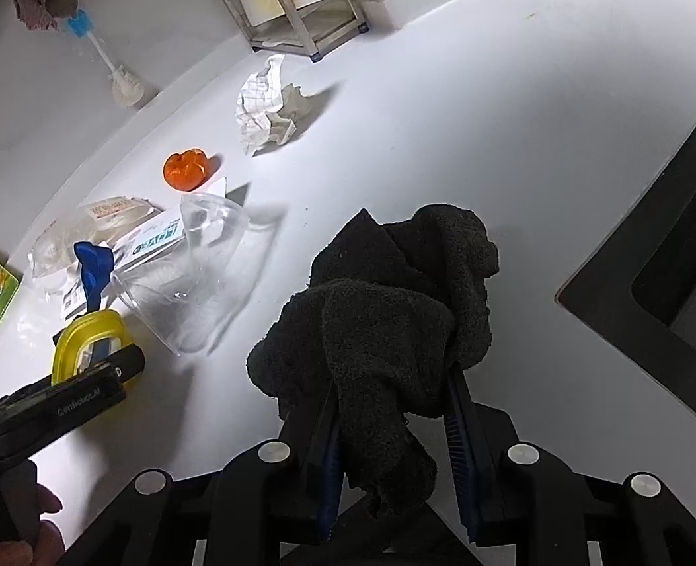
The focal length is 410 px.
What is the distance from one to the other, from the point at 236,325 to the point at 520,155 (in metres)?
0.189

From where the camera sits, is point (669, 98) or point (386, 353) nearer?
point (386, 353)

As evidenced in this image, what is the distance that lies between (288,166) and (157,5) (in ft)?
1.371

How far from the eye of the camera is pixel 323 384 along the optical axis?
0.121m

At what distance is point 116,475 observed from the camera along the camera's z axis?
0.206 m

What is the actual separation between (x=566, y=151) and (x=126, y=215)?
35.6 centimetres

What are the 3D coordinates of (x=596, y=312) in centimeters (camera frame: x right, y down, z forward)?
(10.2, 1.2, 14.4)

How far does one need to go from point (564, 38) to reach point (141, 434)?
433 millimetres

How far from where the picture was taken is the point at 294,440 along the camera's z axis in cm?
8.5

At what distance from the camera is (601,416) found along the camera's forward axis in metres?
0.122

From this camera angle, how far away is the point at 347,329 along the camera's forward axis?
12.3 centimetres

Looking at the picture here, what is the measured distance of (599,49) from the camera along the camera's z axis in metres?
0.237

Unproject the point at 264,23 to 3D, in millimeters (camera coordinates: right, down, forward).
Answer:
(-125, -352, 467)

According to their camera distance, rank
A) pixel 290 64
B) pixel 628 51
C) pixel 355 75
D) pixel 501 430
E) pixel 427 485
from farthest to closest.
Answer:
pixel 290 64
pixel 355 75
pixel 628 51
pixel 427 485
pixel 501 430

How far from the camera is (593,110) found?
0.672ft

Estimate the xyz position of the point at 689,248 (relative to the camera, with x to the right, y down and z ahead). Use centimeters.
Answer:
(15.4, -1.6, 13.6)

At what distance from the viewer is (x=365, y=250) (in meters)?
0.144

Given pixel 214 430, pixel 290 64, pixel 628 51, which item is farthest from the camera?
pixel 290 64

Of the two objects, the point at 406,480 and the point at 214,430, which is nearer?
the point at 406,480

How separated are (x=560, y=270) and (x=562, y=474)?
119 millimetres

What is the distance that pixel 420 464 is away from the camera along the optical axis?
4.00 inches

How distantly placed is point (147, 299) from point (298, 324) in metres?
0.191

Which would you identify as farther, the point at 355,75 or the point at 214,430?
the point at 355,75
